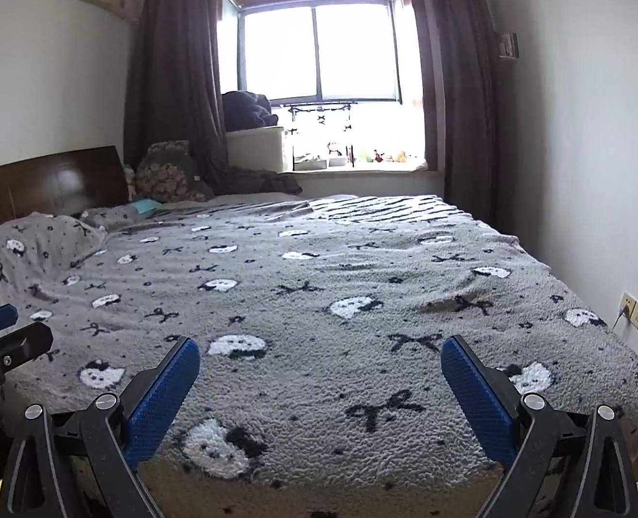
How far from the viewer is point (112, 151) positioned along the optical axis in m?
1.554

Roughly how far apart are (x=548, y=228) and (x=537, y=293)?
1188 millimetres

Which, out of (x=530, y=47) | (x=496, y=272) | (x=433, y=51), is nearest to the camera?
(x=496, y=272)

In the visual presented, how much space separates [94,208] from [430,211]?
70.38 inches

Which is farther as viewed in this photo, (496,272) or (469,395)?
(496,272)

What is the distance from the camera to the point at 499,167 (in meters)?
1.587

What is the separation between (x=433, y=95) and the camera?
5.390 ft

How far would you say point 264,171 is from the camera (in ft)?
6.100

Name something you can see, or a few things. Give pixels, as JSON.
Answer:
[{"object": "window", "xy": [323, 48]}, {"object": "wooden headboard", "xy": [22, 194]}]

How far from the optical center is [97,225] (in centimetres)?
108.3

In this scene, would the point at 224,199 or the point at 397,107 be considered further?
the point at 397,107

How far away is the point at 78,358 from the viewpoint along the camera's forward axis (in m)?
0.384

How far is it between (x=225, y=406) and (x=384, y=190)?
5.700ft

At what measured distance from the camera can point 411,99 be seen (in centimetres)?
203.1

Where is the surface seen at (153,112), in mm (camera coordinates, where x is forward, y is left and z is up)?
(1670, 1146, 1016)

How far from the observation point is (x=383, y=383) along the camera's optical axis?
34.5 cm

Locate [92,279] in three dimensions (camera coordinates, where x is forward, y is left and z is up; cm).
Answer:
(73.8, 70.6, -6.4)

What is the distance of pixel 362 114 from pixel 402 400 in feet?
8.228
